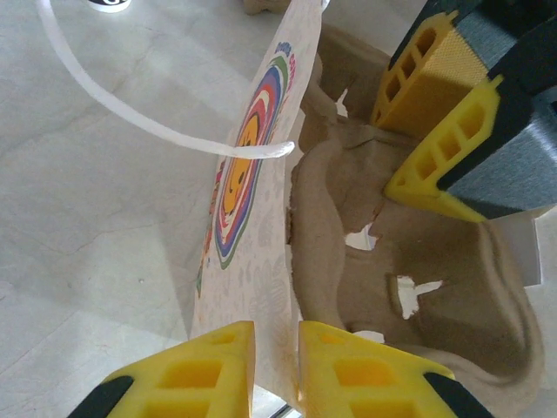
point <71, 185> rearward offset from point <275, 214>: 220 mm.
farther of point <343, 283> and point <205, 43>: Point <205, 43>.
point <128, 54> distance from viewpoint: 394 mm.
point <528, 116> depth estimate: 94 mm.
